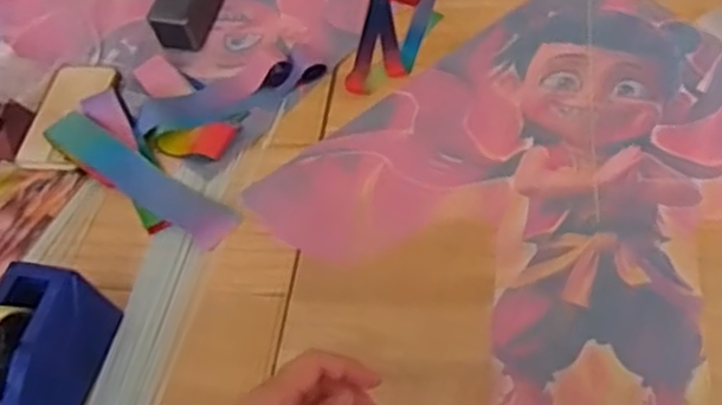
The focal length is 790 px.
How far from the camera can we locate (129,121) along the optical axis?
0.92 m

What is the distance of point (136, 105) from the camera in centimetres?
93.4

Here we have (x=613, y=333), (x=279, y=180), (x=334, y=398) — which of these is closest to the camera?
(x=334, y=398)

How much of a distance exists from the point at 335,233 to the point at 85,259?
0.25 metres

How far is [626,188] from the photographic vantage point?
0.78 m

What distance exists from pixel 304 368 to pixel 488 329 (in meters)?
0.27

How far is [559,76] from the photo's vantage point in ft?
2.88

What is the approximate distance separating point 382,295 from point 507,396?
159mm

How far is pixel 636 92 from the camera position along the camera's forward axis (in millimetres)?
848

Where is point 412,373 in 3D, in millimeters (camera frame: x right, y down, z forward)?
(47, 156, 713)

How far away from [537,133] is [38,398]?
0.54m

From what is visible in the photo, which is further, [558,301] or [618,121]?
[618,121]

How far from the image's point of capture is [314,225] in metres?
0.82

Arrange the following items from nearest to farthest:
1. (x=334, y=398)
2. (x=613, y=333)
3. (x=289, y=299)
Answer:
(x=334, y=398), (x=613, y=333), (x=289, y=299)

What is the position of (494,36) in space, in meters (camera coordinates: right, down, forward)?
(0.158, -0.197, 0.930)

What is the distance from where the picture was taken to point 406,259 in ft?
2.56

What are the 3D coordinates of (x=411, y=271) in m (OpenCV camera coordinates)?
(0.050, 0.068, 0.774)

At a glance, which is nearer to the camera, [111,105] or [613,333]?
[613,333]

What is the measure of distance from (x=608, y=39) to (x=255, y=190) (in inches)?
17.25

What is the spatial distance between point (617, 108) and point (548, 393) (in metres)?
0.34

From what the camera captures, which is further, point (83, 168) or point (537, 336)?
point (83, 168)

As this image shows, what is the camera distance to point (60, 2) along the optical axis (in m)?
1.07

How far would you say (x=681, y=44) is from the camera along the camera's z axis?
878 millimetres
